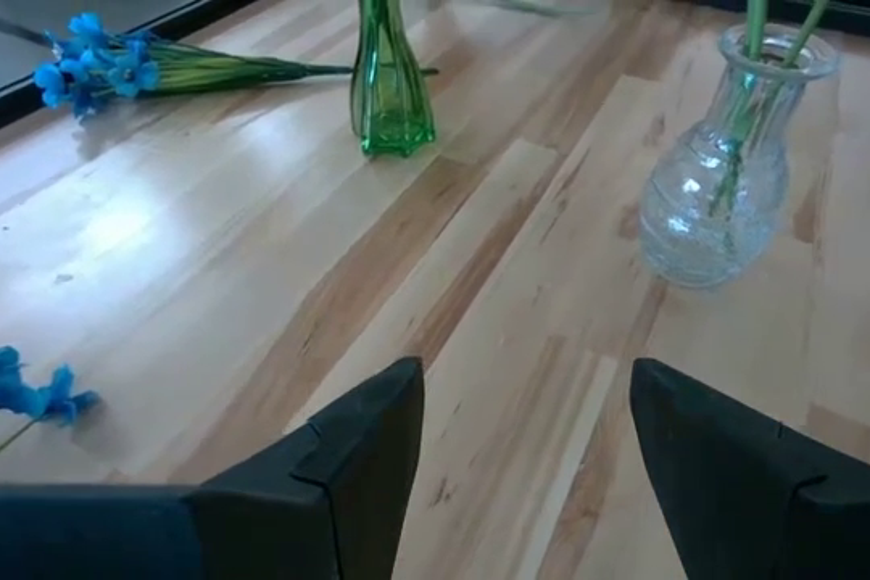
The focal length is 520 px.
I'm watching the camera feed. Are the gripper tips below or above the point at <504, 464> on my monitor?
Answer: above
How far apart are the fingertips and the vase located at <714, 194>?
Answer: 20.6 centimeters
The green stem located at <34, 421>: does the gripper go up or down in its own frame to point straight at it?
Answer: down
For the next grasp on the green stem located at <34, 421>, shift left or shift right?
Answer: left
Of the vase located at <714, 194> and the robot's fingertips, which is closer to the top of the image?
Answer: the vase located at <714, 194>
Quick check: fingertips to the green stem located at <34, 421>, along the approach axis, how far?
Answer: 11.5 centimeters
